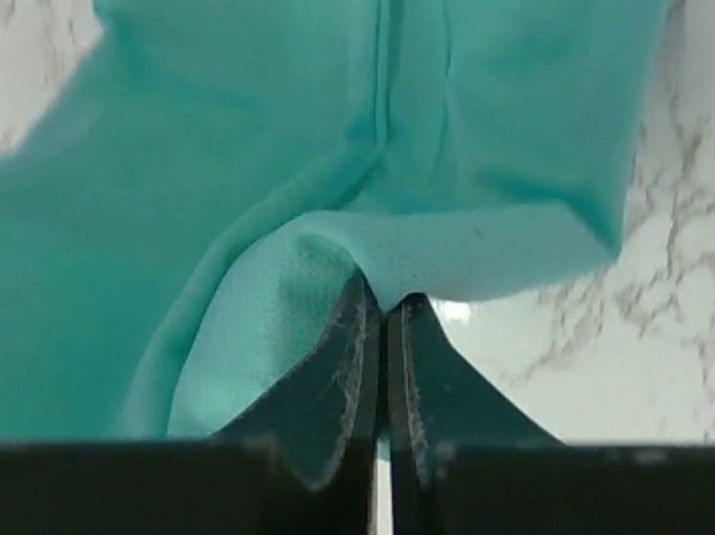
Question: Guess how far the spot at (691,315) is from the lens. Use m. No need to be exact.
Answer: 0.25 m, roughly.

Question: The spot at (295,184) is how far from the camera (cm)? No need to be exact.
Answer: Estimated at 26 cm.

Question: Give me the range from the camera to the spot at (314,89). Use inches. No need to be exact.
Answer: Depth: 11 in.

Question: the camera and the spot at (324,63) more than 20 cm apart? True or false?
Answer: True

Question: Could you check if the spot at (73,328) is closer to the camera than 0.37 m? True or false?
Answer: True

